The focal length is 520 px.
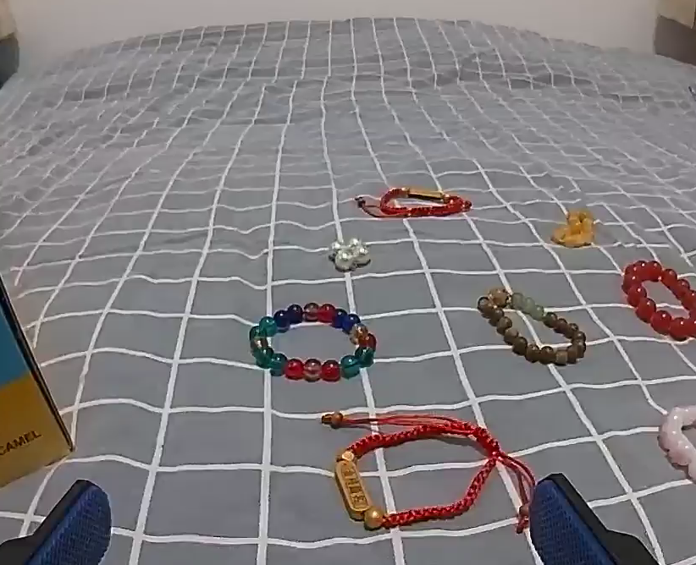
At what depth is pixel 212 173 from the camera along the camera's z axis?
1.619 feet

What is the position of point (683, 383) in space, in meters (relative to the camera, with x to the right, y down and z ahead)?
(0.192, 0.051, 0.247)

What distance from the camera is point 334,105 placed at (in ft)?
2.522

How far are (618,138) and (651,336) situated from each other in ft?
1.723

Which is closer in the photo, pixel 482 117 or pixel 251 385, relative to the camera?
pixel 251 385

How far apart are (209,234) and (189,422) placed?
18.5cm

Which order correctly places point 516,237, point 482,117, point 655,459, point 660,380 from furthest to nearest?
point 482,117, point 516,237, point 660,380, point 655,459

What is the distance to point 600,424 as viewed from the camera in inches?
8.64

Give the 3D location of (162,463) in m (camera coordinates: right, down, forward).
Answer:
(-0.080, 0.077, 0.205)

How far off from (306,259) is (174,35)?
104.5 cm

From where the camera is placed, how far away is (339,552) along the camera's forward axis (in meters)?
0.168

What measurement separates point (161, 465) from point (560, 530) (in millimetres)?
171

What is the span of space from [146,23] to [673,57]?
143.9 centimetres

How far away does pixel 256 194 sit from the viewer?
1.451 ft

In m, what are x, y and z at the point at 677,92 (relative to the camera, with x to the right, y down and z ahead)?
(0.742, -0.450, 0.950)

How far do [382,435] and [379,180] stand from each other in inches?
11.56

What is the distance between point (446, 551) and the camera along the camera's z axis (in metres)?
0.166

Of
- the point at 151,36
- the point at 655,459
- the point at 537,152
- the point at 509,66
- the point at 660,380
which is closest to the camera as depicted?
the point at 655,459

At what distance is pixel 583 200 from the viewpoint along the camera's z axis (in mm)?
446

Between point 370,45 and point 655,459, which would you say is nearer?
point 655,459

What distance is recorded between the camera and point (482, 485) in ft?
0.635

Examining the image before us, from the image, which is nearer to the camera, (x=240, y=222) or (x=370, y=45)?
(x=240, y=222)

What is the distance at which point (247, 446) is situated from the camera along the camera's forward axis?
217 mm
